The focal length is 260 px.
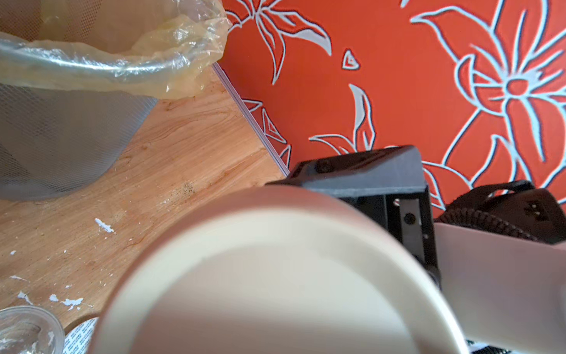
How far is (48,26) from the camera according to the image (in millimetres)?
321

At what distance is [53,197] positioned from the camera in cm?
32.6

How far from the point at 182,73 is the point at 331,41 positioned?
1.478 feet

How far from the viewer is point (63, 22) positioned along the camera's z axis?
1.050 feet

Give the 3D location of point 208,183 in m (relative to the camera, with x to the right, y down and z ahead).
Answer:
(-0.144, 0.010, 0.500)

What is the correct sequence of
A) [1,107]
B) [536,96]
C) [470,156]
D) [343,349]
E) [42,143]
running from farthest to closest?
1. [470,156]
2. [536,96]
3. [42,143]
4. [1,107]
5. [343,349]

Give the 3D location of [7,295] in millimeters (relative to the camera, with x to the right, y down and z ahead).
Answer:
(-301, 120, 277)

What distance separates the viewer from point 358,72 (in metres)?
0.552

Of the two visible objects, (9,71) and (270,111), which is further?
(270,111)

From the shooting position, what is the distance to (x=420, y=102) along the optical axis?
522 mm

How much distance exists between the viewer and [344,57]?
553 millimetres

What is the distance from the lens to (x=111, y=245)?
0.356 meters

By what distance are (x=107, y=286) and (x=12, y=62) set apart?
0.300 metres

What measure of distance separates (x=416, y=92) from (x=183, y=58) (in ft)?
1.563

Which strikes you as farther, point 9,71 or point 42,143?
point 42,143

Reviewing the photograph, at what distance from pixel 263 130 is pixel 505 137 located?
52.8 centimetres

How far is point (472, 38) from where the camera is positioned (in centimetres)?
44.2

